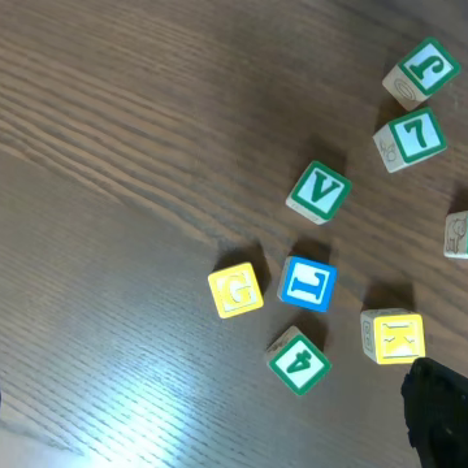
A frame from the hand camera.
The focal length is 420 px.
Input: Which side of the blue block near (x=307, y=281) do I nudge, left or right, so it ends up farther from the middle of the image?
Output: left
Input: Were the yellow block near (x=233, y=281) and the blue block near (x=307, y=281) swapped, would the camera then see the blue block near (x=307, y=281) to the left or right of the yellow block near (x=233, y=281)?
Output: left
